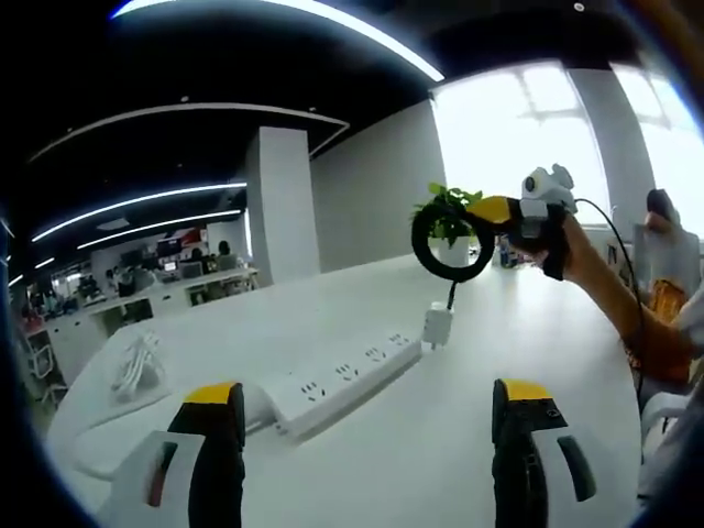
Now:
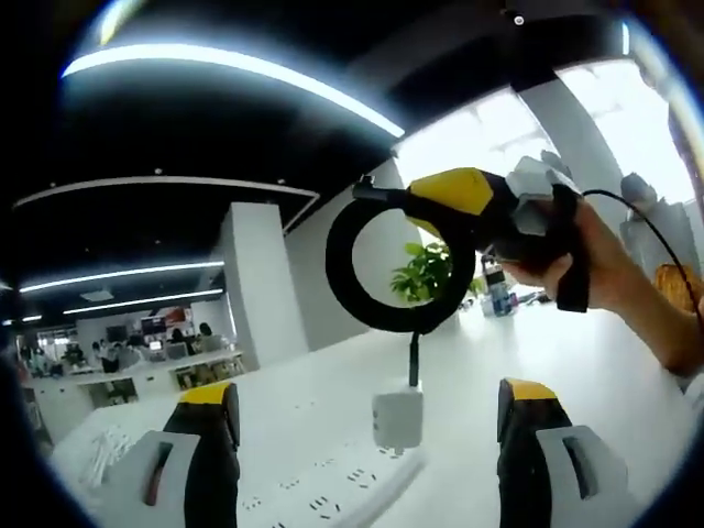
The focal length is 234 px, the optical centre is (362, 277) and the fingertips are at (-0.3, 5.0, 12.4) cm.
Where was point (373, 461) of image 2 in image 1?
[384, 345]
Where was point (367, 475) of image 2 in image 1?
[380, 353]
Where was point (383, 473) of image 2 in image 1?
[391, 353]
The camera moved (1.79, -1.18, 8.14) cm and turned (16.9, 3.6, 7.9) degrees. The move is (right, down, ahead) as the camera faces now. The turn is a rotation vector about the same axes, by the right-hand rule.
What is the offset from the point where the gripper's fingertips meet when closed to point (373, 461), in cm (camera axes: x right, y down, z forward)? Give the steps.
Same point in image 1: (384, 345)
Lens distortion: too large to triangulate
Depth by eye ≈ 16.7 cm
Right of the camera ≈ 1.0 cm
Down from the camera ≈ 17.2 cm
Offset = (right, down, depth) - fingertips = (1.0, 17.2, 16.7) - (-0.3, 5.0, 12.4) = (1.3, 12.2, 4.3) cm
Is that point where the fingertips would close? no
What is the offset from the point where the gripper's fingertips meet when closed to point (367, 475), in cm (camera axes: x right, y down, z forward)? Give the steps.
Same point in image 1: (380, 353)
Lens distortion: too large to triangulate
Depth by eye ≈ 14.7 cm
Right of the camera ≈ 0.5 cm
Down from the camera ≈ 17.2 cm
Offset = (right, down, depth) - fingertips = (0.5, 17.2, 14.7) - (-0.3, 5.0, 12.4) = (0.8, 12.2, 2.3) cm
Is that point where the fingertips would close? no
